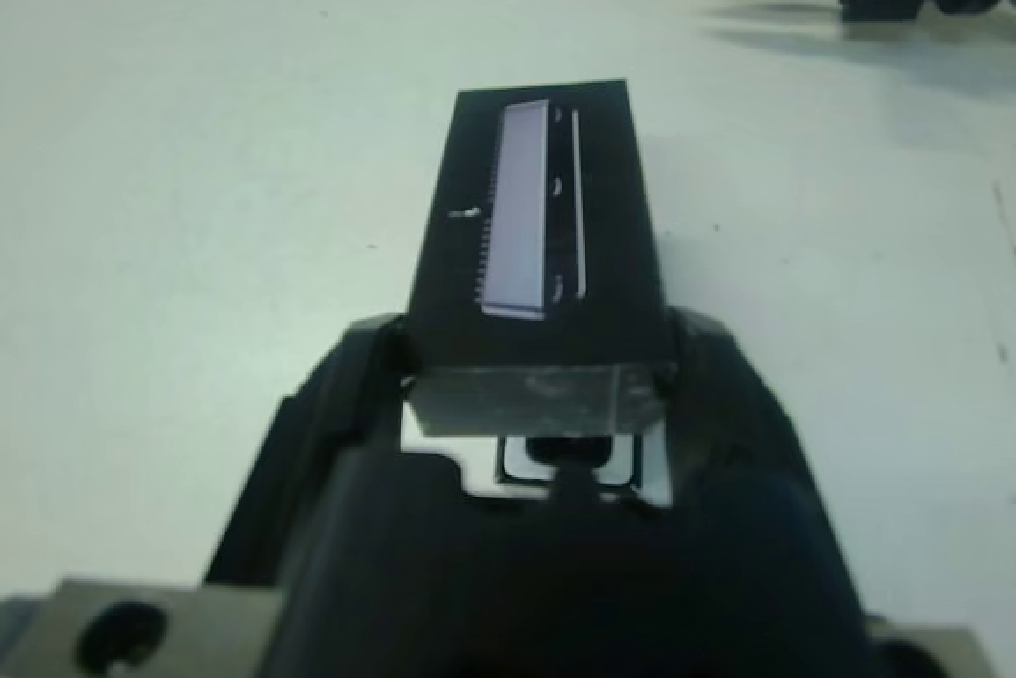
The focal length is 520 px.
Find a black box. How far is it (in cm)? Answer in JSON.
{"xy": [537, 323], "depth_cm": 10.5}
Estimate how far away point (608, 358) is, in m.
0.099
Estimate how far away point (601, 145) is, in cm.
13.8
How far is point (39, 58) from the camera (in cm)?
27.6
